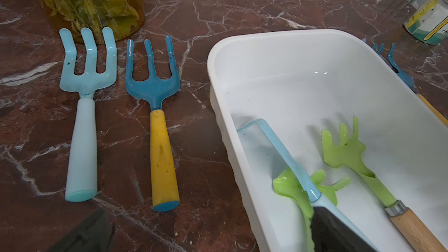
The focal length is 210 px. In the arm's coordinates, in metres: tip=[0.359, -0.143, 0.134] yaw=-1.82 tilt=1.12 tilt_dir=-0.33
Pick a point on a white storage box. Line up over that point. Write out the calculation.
White storage box: pixel (266, 36)
Going straight down, the gripper lands at: (188, 241)
Offset right in the picture ≈ 0.083 m
Offset up in the picture ≈ 0.207 m
Picture right, in the arm's axes = (cos(yaw), sin(yaw)) = (cos(-1.82), sin(-1.82)) = (-0.247, -0.969)
Picture up, in the arm's axes = (-sin(yaw), cos(yaw)) = (0.969, -0.247)
Move = offset right × picture right + offset up × picture up = 0.083 × (-0.247, -0.969) + 0.207 × (0.969, -0.247) = (0.180, -0.132) m
Goal = tip + move = (0.359, -0.143) + (0.180, -0.132) = (0.539, -0.275) m
Length of the move = √(0.180² + (-0.132)²) = 0.223 m
Lined up already (within 0.02 m)? 0.223 ≥ 0.02, so no
